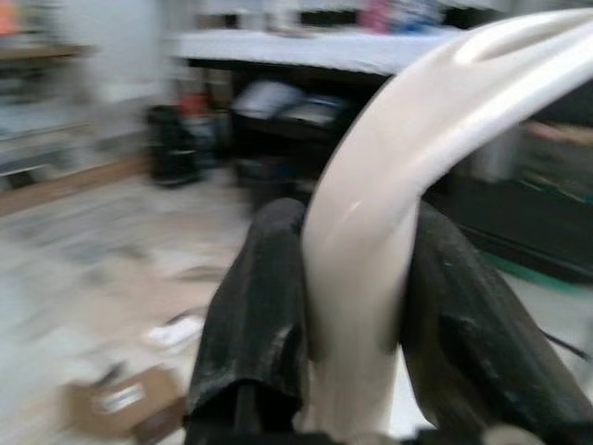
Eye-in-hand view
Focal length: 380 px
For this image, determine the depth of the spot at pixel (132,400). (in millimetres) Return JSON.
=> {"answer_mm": 893}
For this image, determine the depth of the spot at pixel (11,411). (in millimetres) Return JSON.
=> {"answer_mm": 895}
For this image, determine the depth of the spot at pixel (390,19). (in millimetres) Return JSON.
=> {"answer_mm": 1253}
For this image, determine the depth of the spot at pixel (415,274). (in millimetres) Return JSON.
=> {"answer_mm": 65}
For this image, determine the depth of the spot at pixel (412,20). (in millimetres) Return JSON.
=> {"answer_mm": 1211}
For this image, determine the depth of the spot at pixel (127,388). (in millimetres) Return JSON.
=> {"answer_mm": 916}
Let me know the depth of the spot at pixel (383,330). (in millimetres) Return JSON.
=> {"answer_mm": 71}
